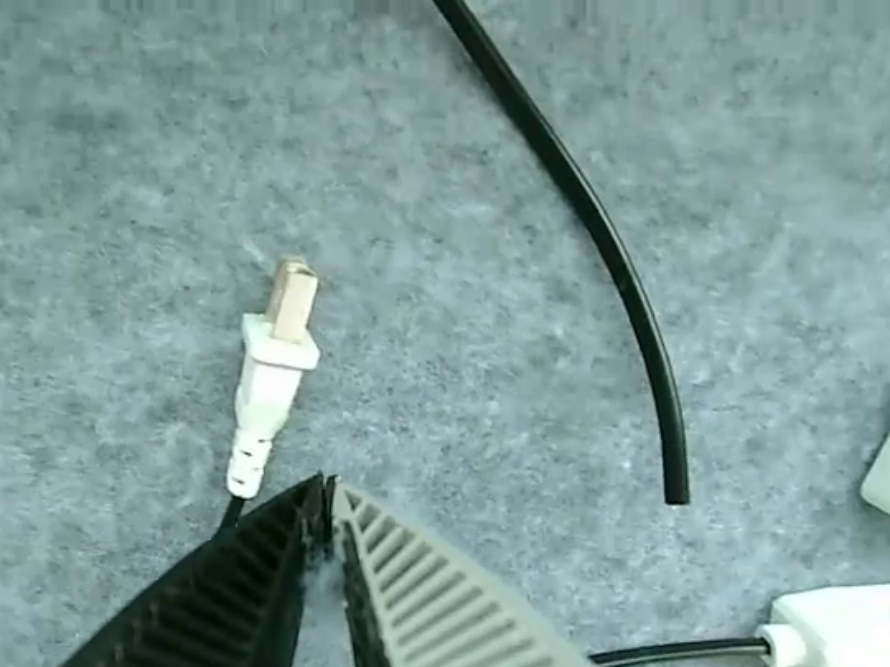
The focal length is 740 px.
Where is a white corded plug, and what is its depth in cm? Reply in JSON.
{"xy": [282, 353], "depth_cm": 15.0}
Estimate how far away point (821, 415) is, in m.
0.190
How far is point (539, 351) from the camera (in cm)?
17.7
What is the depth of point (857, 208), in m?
0.176
